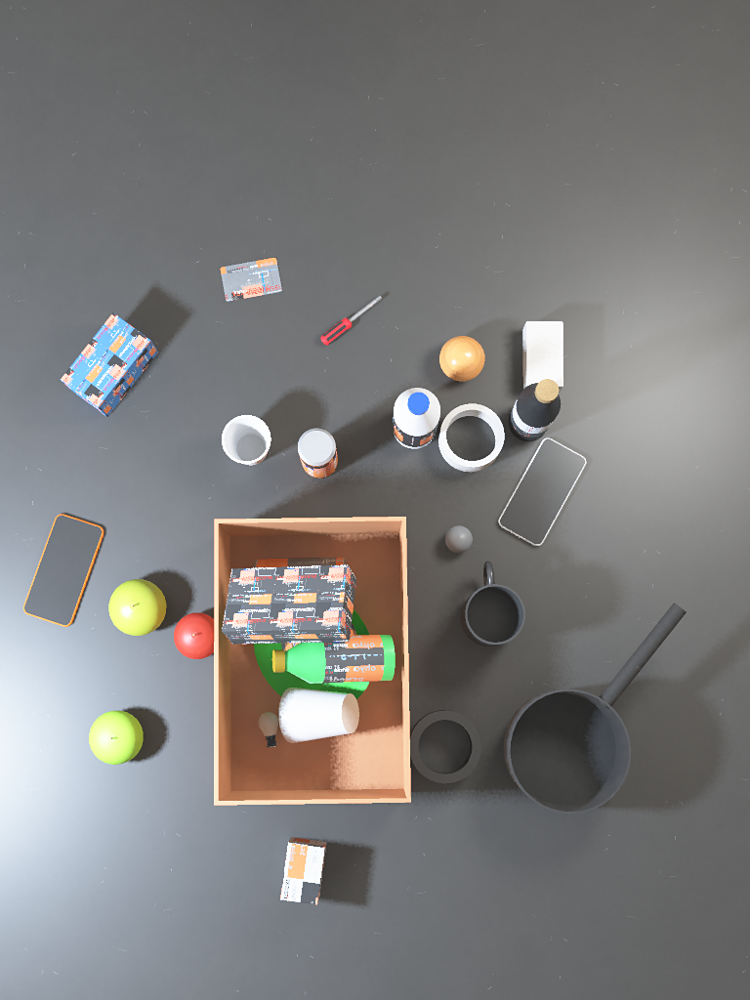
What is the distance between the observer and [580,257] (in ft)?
6.982

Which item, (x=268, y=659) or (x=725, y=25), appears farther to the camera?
(x=725, y=25)

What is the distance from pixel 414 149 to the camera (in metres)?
2.149

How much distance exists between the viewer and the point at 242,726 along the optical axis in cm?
203.4

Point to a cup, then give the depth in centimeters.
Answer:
(246,439), 208.7 centimeters

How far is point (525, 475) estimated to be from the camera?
6.814 ft

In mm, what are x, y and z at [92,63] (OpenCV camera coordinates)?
(-435, -672, 2166)

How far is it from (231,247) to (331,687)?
2.228 feet

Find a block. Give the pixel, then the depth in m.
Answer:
(543,353), 2.059 m

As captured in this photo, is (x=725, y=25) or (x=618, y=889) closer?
(x=618, y=889)

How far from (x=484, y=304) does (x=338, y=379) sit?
0.816ft

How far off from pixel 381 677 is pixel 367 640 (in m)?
0.053

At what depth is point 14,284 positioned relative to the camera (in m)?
2.121

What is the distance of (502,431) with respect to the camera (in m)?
2.045

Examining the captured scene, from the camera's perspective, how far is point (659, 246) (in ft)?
6.990

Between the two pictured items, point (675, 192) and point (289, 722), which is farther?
point (675, 192)

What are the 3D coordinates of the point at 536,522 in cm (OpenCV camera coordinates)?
(23.8, 3.4, 206.8)

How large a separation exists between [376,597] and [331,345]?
0.384m

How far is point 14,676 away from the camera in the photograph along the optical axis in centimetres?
204.6
